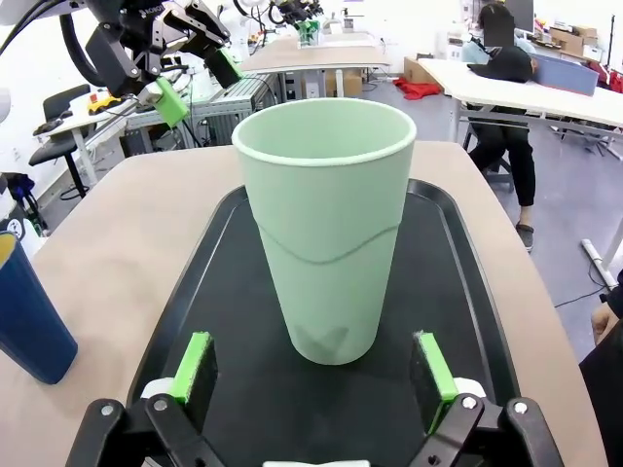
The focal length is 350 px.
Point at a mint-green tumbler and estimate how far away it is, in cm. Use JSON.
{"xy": [325, 162], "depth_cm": 12.8}
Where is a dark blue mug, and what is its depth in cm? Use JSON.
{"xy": [35, 338], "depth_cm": 20.2}
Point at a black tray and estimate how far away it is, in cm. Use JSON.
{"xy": [279, 406], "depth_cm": 21.2}
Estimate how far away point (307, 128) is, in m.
0.199
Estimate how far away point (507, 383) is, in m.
0.198
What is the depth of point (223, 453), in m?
0.186
